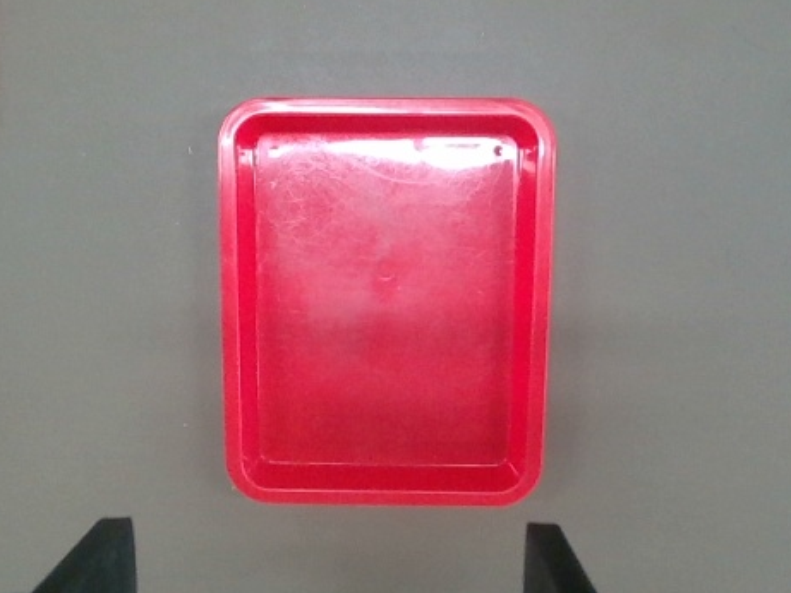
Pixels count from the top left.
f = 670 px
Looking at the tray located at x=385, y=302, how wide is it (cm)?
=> 26.4 cm
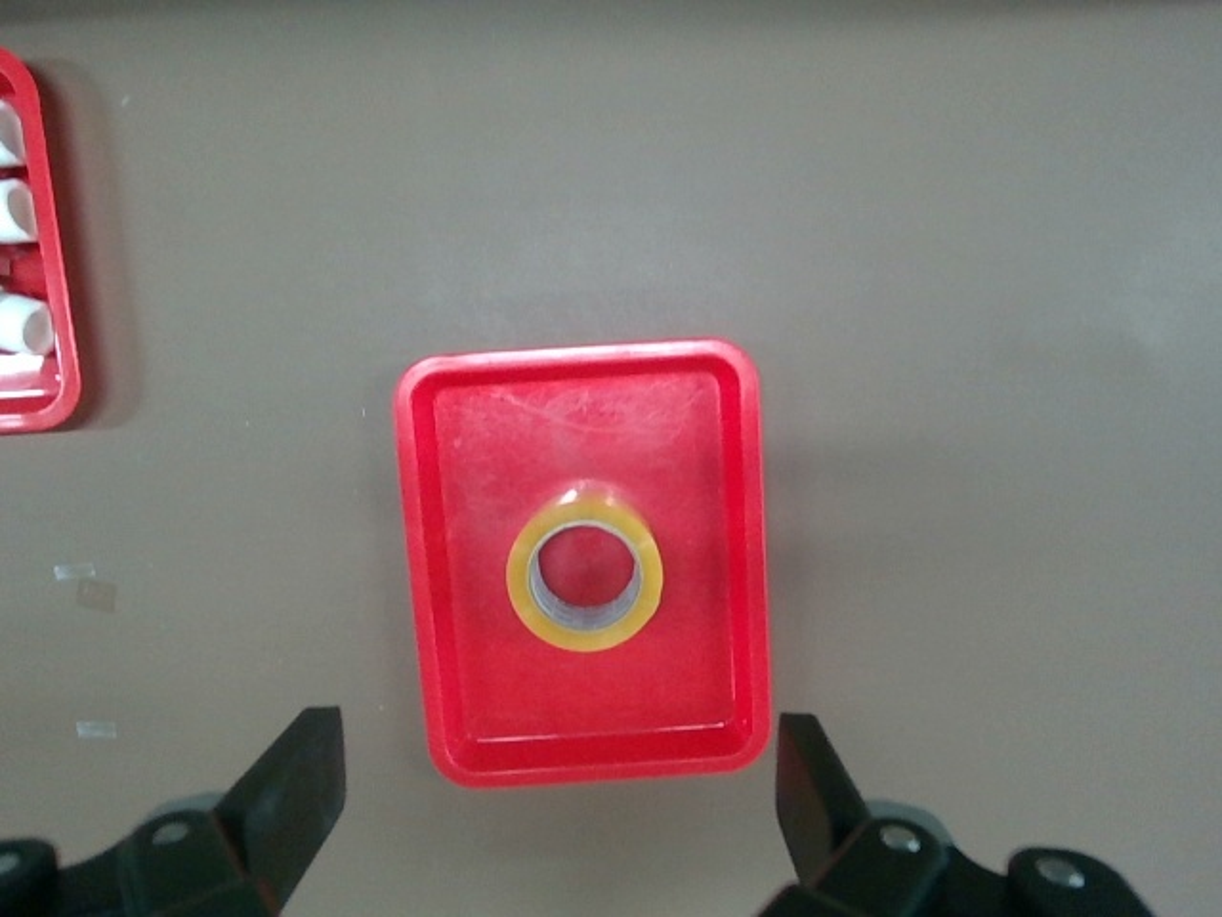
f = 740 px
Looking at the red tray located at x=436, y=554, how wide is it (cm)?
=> 26.3 cm
